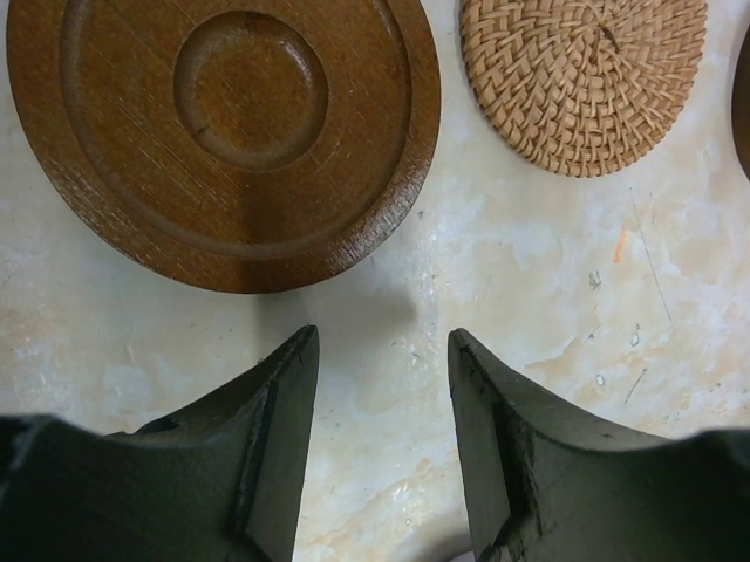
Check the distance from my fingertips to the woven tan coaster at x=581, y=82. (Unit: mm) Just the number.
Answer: 111
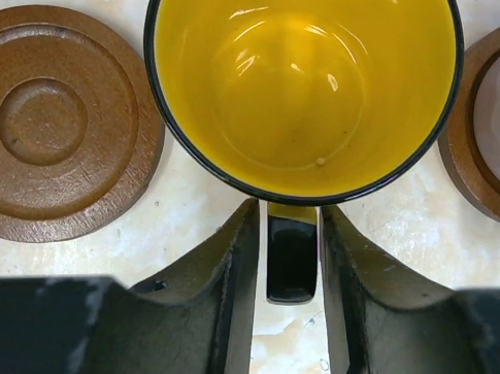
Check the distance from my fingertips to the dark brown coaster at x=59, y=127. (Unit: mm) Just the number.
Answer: 120
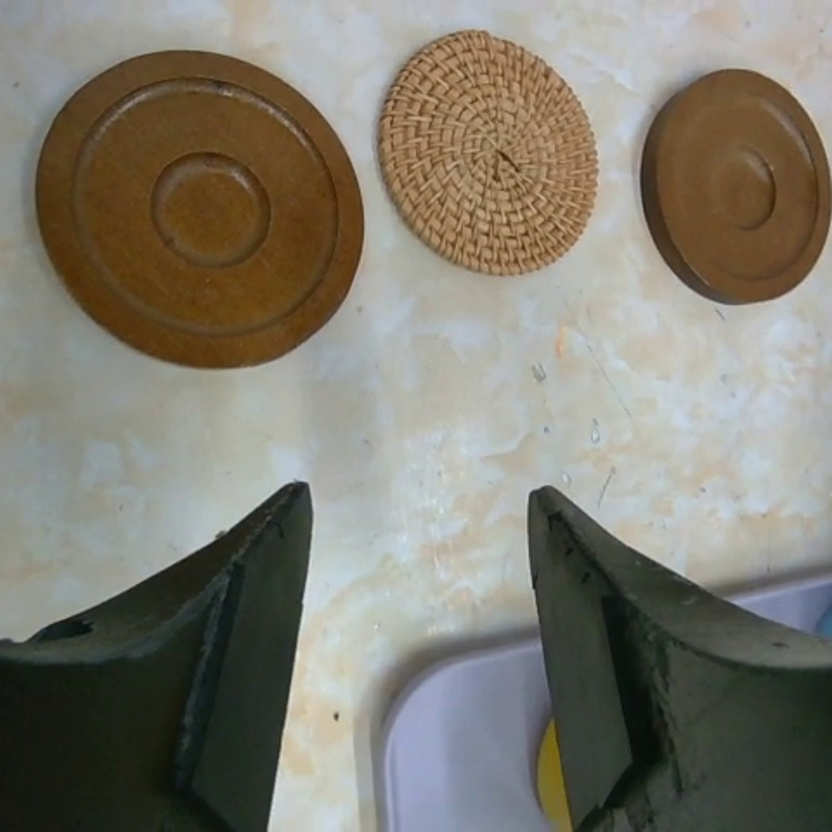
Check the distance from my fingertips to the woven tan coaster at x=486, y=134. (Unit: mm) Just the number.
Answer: 184
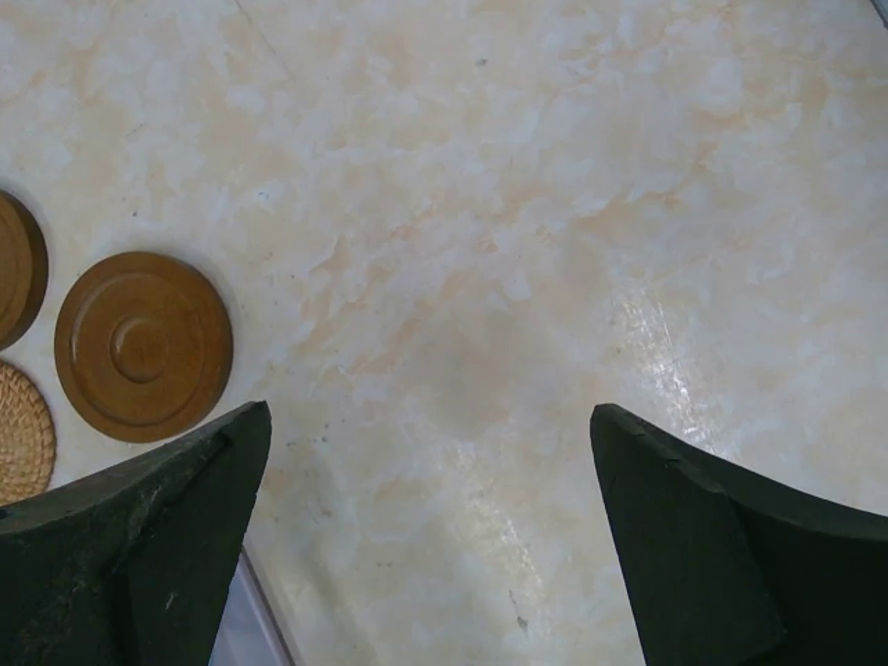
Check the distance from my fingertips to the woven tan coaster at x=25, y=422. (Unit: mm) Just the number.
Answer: 310
